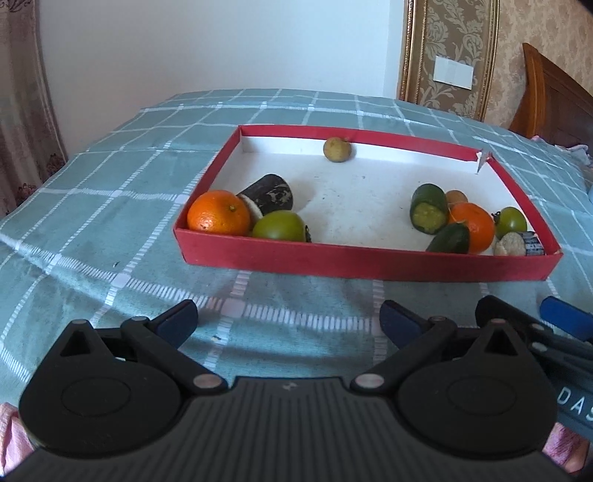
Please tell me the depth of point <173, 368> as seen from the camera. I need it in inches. 2.5
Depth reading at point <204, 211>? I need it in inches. 6.6
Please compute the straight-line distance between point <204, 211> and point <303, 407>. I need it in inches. 5.4
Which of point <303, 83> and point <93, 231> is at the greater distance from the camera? point <303, 83>
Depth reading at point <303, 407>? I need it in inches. 2.0
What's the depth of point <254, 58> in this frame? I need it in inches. 27.9
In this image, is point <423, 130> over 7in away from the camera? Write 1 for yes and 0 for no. 1
